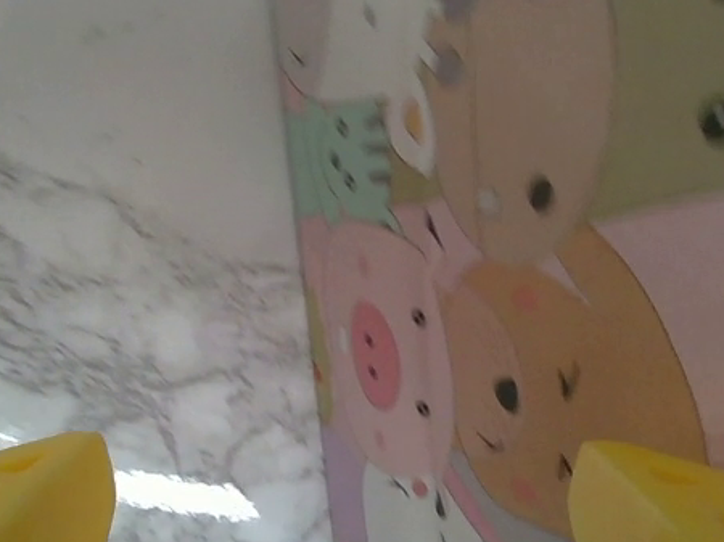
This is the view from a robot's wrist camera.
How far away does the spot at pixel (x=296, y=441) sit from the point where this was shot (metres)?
Roughly 0.198 metres.

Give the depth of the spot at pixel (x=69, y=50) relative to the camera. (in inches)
The spot at pixel (x=69, y=50) sits about 5.6 inches away.

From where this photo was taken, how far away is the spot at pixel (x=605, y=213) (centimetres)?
It's 9.6 centimetres away.

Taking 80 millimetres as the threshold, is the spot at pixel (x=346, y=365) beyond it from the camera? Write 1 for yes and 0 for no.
1

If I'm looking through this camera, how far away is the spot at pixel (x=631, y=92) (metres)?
That's 0.089 metres.

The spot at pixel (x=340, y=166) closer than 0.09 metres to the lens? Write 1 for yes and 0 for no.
0

